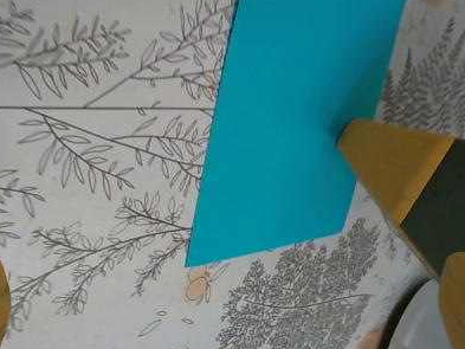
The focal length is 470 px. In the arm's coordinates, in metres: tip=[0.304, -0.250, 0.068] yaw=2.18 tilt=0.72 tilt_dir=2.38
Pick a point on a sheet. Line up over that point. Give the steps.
Sheet: pixel (325, 34)
Going straight down, the gripper lands at: (92, 180)
Gap right in the picture ≈ 0.103 m
Gap up in the picture ≈ 0.031 m
Picture right, in the arm's axes = (cos(yaw), sin(yaw)) = (cos(2.18), sin(2.18)) = (-0.572, 0.820)
Picture up, in the arm's axes = (-sin(yaw), cos(yaw)) = (-0.820, -0.572)
Move = gap right × picture right + gap up × picture up = 0.103 × (-0.572, 0.820) + 0.031 × (-0.820, -0.572) = (-0.084, 0.067) m
Target = tip + move = (0.304, -0.250) + (-0.084, 0.067) = (0.220, -0.183) m
Length of the move = √((-0.084)² + 0.067²) = 0.107 m
Already lined up (within 0.02 m)? 0.107 ≥ 0.02, so no
